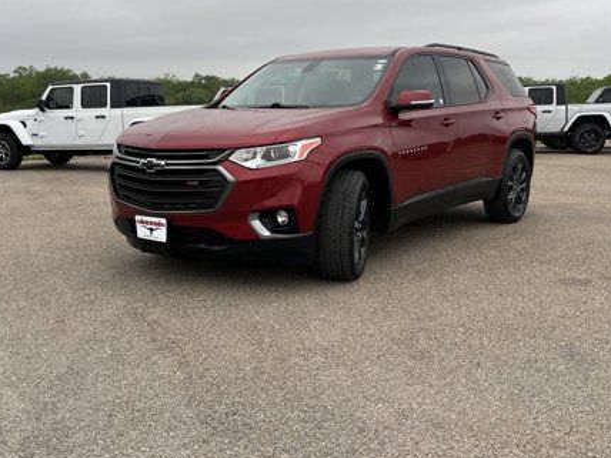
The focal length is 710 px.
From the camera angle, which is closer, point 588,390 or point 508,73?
point 588,390

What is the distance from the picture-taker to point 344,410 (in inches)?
125

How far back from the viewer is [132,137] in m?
5.34

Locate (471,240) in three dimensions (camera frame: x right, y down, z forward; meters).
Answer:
(1.61, 0.11, 6.85)

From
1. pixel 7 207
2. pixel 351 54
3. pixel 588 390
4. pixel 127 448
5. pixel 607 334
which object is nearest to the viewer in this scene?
pixel 127 448

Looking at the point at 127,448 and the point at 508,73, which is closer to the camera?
the point at 127,448

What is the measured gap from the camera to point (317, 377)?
3544 mm

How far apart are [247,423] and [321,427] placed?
322mm

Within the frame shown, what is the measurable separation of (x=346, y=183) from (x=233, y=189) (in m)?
0.86

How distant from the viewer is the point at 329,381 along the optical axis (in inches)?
137

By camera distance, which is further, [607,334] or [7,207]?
[7,207]

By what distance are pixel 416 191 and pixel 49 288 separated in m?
3.00

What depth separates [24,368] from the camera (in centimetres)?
369

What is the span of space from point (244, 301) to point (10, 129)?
1216 cm

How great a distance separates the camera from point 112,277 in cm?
552

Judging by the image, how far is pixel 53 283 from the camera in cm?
538

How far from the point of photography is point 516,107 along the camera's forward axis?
7.74 meters

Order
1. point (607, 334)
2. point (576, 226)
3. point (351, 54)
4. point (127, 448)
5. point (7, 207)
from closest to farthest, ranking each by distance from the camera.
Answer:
point (127, 448), point (607, 334), point (351, 54), point (576, 226), point (7, 207)

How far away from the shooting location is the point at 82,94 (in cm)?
1456

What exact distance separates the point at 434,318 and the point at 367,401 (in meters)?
1.30

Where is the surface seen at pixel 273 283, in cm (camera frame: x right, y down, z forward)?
(-24, 40, 525)

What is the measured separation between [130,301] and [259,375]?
64.1 inches

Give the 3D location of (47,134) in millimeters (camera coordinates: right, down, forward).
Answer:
(-5448, -1995, 14923)
